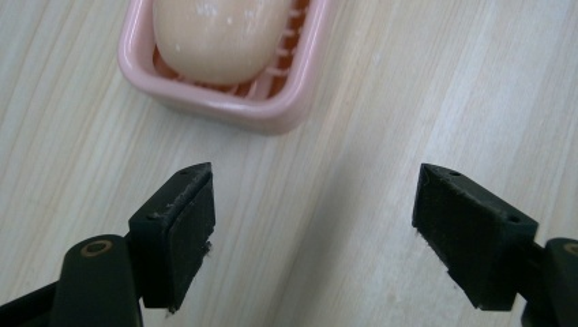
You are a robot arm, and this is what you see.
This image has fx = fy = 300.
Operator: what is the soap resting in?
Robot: a pink soap dish
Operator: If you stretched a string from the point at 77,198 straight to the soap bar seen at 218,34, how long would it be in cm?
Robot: about 12.0 cm
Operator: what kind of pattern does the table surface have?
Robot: It has a pale wood grain with fine streaks running diagonally.
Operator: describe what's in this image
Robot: A pink dish holding a smooth peach-colored bar of soap sits on a light wood-look surface, with two black gripper fingers in the foreground.
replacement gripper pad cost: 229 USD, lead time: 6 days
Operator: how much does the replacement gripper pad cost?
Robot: 229 USD
